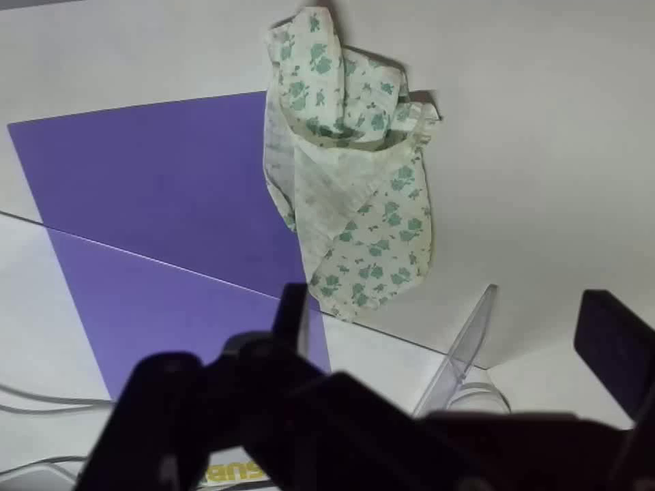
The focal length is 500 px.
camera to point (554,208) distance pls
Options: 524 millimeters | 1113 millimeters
524 millimeters
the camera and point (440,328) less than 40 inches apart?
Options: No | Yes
Yes
